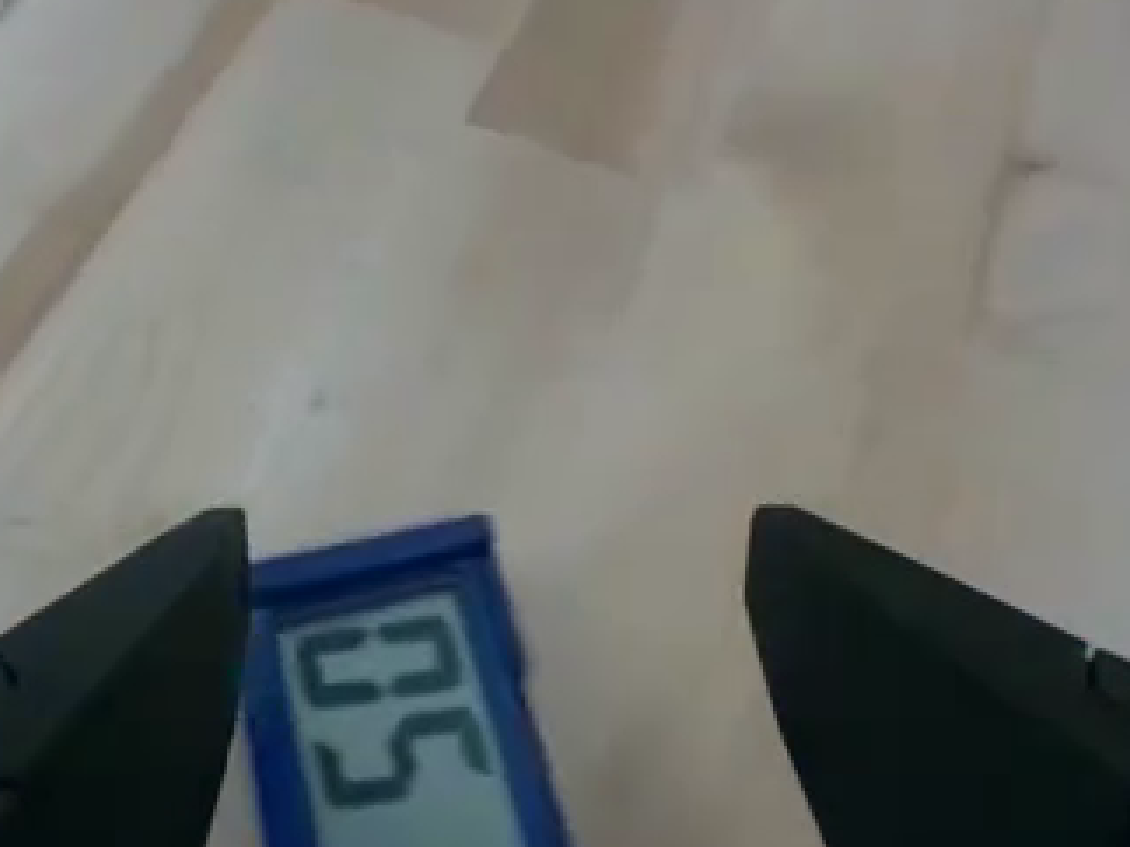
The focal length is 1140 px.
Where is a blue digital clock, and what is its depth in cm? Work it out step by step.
Position in the image: (414, 831)
Edges: (262, 796), (540, 743)
Size in the image = sqrt((540 - 262)^2 + (796 - 743)^2) = 283 px
Real size ≈ 3.2 cm
Depth = focal length * real size / size in the image = 1140 * 3.2 / 283 = 12.9 cm
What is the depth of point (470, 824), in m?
0.13
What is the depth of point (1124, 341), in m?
0.17
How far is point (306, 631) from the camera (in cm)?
13.6
